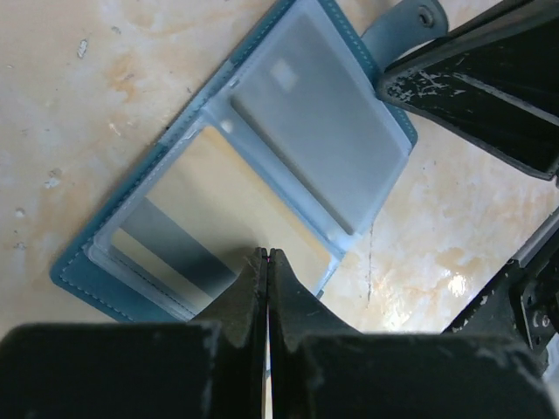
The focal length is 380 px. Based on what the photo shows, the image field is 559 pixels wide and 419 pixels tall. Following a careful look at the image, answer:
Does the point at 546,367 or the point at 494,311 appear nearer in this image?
the point at 494,311

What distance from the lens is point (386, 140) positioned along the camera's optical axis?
18.7 cm

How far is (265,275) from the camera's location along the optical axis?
0.117 meters

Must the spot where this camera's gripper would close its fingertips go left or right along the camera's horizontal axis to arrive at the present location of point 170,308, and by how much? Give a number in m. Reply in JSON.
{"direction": "left", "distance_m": 0.035}

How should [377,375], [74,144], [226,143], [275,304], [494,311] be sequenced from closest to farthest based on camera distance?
[377,375]
[275,304]
[74,144]
[226,143]
[494,311]

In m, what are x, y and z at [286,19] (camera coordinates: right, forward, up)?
(0.003, 0.153, 0.077)

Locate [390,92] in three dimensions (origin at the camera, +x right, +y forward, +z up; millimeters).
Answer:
(51, 175, 54)

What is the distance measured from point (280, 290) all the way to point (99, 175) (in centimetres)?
7.4

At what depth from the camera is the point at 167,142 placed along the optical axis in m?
0.134

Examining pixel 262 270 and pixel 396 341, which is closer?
pixel 396 341

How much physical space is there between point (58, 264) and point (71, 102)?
53mm

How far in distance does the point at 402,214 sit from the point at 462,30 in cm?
9.6

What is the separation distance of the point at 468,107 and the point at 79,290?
168 millimetres

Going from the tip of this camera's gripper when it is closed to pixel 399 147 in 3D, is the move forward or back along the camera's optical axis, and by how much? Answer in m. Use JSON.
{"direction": "forward", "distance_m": 0.044}

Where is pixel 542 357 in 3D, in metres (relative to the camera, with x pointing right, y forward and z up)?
(0.217, 0.315, -0.122)

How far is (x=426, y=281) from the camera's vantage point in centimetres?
23.2

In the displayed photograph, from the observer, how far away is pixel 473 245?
0.840 feet

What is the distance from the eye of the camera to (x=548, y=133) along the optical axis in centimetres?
14.7

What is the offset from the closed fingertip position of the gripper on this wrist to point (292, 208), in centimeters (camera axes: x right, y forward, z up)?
(1.0, 1.1, 2.0)

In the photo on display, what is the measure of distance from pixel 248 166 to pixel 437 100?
0.089 meters

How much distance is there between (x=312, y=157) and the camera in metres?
0.162

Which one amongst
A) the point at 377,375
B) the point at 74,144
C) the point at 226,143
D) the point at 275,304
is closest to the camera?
the point at 377,375

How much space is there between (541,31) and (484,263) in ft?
0.579

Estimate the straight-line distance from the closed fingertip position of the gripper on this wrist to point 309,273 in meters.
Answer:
0.031

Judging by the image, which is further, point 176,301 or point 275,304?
point 176,301

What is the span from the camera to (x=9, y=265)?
0.114m

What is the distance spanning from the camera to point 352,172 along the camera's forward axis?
0.176 meters
